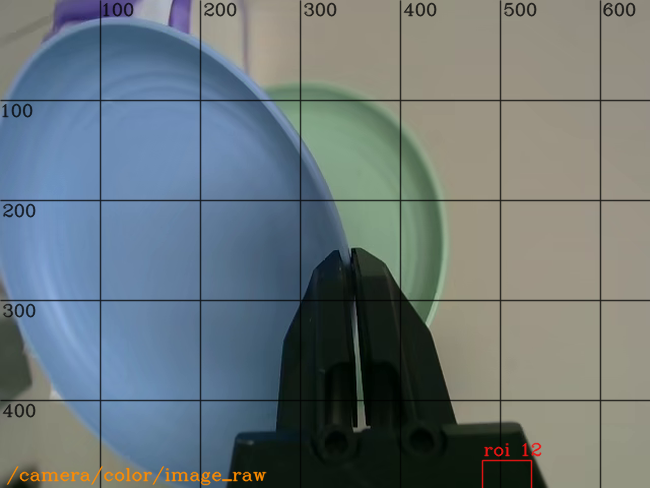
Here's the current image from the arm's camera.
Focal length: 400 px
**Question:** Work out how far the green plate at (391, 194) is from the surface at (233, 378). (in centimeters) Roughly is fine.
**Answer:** 12 centimeters.

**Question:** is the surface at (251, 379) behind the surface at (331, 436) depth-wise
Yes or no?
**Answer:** Yes.

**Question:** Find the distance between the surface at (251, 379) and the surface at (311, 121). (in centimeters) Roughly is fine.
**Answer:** 14 centimeters.

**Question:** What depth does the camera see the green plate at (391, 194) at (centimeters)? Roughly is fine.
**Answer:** 21 centimeters.

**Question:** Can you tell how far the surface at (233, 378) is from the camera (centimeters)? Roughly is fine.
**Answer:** 17 centimeters.

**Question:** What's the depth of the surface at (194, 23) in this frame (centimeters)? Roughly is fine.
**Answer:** 24 centimeters.

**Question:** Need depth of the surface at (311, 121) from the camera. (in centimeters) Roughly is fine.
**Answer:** 23 centimeters.

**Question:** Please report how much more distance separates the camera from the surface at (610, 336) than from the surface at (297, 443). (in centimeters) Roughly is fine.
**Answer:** 12 centimeters.

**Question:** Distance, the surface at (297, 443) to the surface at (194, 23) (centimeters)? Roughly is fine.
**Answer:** 26 centimeters.

